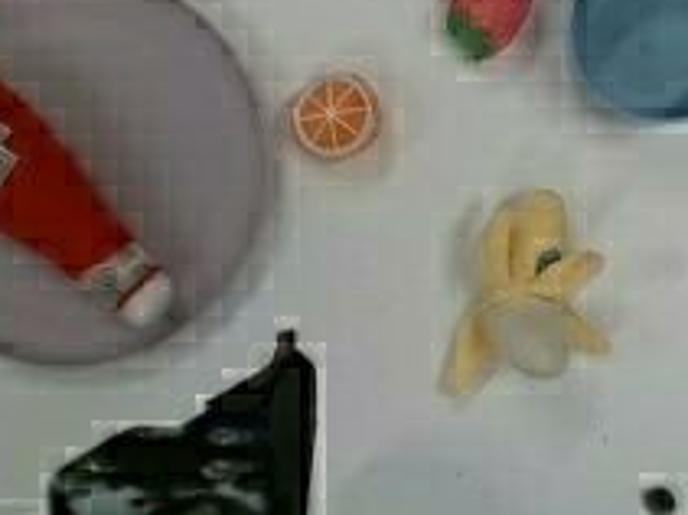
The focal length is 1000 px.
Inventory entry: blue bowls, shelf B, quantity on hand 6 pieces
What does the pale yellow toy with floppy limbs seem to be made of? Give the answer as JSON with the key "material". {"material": "soft plush fabric"}
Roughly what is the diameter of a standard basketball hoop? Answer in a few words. About 46 cm (18 inches)
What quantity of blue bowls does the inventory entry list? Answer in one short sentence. The entry lists 6 pieces.
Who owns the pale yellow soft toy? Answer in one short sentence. The photo can't tell me who owns it.
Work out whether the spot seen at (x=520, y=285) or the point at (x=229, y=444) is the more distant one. Comparing how far the spot seen at (x=520, y=285) and the point at (x=229, y=444) are from the camera, the farther is the spot seen at (x=520, y=285).
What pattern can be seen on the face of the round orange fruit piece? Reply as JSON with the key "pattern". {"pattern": "pale lines radiating from the center, dividing it into wedge-shaped segments"}
